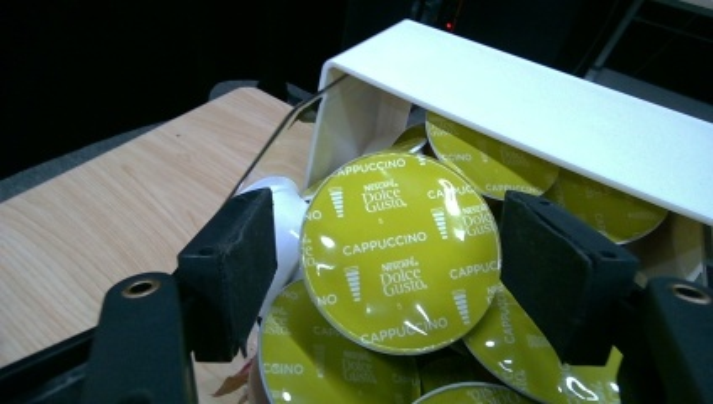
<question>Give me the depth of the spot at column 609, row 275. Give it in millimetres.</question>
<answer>62 mm</answer>
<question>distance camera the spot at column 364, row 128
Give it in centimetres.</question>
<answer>17 cm</answer>
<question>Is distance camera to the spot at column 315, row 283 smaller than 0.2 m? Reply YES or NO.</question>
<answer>YES</answer>
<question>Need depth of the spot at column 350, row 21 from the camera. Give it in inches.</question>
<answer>48 in</answer>
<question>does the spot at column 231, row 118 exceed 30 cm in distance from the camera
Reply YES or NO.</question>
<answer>YES</answer>
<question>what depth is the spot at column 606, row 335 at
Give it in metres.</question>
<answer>0.06 m</answer>
